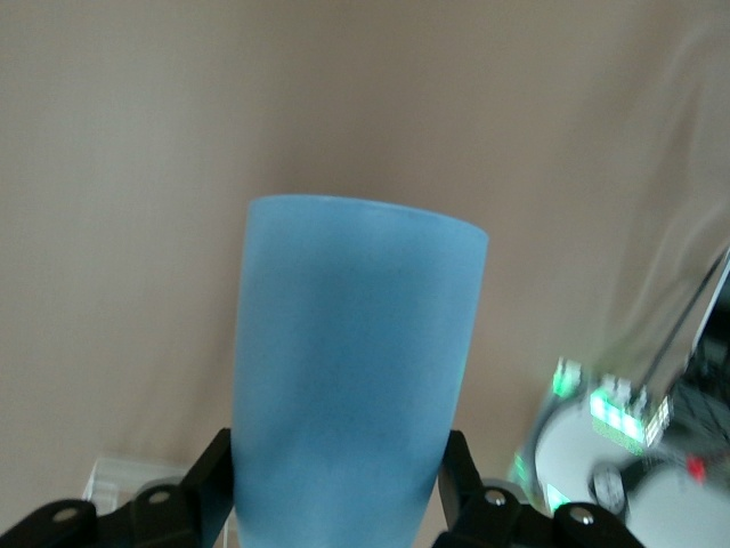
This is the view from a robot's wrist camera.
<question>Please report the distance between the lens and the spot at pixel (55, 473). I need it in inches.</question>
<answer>16.5 inches</answer>
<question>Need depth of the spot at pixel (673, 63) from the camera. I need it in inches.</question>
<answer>22.6 inches</answer>
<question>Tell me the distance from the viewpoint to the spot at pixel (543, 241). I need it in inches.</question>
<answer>22.0 inches</answer>
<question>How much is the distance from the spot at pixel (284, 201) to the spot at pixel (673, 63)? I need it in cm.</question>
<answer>67.6 centimeters</answer>
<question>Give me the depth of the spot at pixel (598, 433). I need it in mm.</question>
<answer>590 millimeters</answer>
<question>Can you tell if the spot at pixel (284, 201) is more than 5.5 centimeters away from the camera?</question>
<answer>yes</answer>
